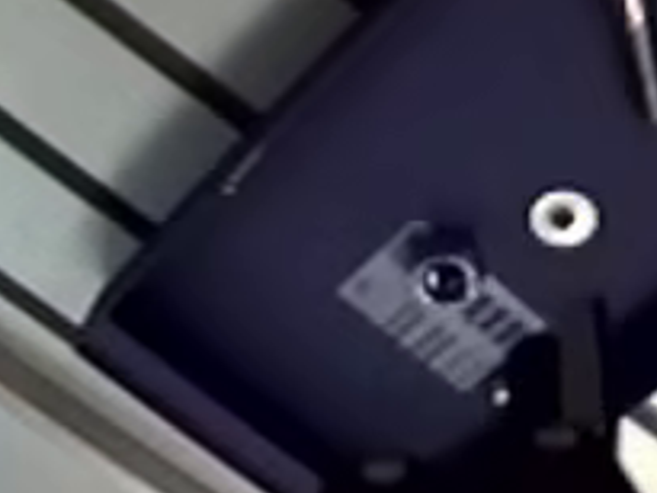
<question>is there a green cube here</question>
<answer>no</answer>
